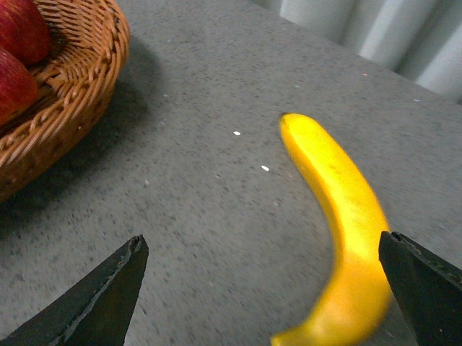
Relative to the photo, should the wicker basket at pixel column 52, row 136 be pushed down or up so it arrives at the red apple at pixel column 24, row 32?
Up.

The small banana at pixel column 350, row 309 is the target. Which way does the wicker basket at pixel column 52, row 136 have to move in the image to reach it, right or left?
Right.

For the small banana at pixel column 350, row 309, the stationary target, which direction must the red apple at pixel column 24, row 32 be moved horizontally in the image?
Right.

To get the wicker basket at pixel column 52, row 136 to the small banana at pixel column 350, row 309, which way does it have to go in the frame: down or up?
Down.

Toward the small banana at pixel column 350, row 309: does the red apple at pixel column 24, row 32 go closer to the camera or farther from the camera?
Closer.

